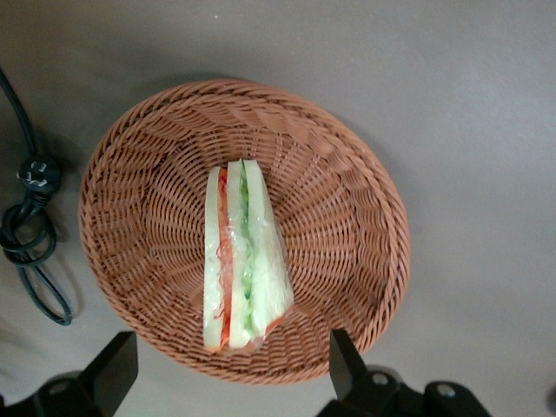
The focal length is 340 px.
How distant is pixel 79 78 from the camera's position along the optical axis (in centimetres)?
31.0

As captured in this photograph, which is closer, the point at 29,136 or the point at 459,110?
the point at 459,110

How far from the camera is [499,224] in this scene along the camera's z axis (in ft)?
0.982

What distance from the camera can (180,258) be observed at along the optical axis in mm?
352

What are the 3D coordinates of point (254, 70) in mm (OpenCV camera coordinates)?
(-21, -119, 282)

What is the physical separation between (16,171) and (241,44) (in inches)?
11.05

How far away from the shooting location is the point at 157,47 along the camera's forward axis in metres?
0.288

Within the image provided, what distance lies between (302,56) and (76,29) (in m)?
0.200

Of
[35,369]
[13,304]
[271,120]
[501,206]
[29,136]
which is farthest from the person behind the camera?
[35,369]

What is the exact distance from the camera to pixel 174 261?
355mm

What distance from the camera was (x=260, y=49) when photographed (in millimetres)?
276

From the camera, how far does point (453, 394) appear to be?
9.4 centimetres

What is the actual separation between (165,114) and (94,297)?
0.279m

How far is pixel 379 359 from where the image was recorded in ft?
1.247

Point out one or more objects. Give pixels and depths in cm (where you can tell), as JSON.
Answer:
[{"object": "black cable", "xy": [40, 175]}, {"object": "sandwich", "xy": [240, 257], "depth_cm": 25.2}]

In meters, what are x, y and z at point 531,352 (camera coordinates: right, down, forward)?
(0.258, 0.144, 0.345)

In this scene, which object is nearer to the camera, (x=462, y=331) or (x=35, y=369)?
(x=462, y=331)

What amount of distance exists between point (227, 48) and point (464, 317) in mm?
342
